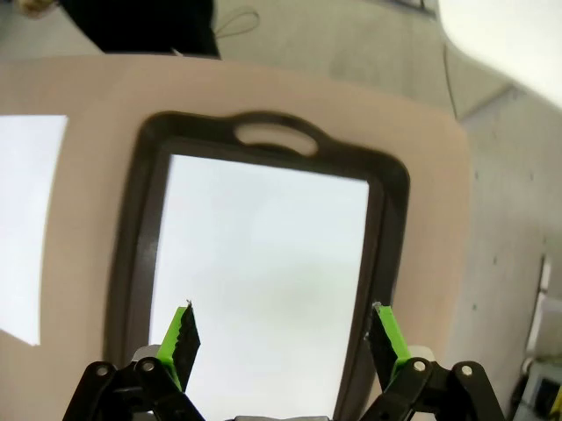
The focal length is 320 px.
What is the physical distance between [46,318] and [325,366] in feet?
1.11

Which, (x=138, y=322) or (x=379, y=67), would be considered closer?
(x=138, y=322)

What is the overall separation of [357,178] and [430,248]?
0.12 metres

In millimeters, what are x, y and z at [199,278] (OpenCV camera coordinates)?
(-83, 62, 310)

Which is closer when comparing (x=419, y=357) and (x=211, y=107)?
(x=419, y=357)

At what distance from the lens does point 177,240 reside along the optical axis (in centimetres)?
31.2

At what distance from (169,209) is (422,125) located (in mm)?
302

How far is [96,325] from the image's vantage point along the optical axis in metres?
0.30

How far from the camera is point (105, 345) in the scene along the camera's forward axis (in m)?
0.28

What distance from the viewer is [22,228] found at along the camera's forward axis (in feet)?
1.00

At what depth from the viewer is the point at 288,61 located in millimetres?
1292

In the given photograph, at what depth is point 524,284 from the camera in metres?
1.22

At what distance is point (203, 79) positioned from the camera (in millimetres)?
330

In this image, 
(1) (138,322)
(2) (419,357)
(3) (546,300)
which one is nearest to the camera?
(2) (419,357)

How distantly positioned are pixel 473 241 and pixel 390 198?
1.15m

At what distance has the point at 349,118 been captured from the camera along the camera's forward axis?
1.100 ft

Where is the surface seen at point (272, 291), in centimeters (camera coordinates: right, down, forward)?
(-1.0, 7.5, 31.3)

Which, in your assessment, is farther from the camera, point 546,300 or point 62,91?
point 546,300

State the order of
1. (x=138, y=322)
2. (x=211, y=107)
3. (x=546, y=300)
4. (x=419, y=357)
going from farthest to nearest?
(x=546, y=300) → (x=211, y=107) → (x=138, y=322) → (x=419, y=357)

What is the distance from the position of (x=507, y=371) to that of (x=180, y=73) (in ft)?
5.89

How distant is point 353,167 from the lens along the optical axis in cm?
32.3

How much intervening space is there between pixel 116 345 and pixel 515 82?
671 millimetres

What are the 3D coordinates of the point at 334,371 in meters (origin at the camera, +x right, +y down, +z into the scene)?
(0.055, 0.165, 0.308)
